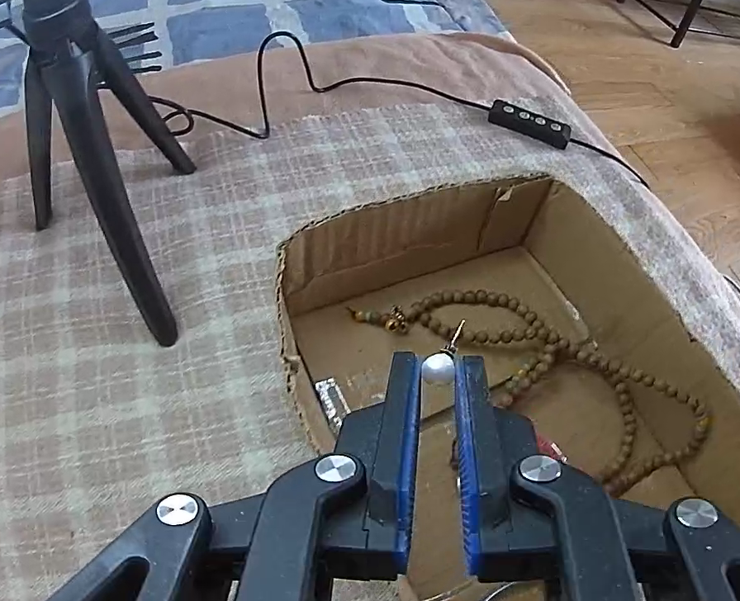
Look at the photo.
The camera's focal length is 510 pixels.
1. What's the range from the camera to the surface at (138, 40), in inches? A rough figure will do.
Maybe 17 in.
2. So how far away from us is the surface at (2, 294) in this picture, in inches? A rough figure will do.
I'd estimate 10 in.
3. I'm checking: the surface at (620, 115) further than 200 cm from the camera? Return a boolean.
false
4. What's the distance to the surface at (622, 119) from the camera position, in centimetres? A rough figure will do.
I'd say 99 cm.
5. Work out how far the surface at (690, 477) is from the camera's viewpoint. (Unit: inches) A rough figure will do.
9 in or so.
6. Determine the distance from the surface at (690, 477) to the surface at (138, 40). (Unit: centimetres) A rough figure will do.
roughly 60 cm
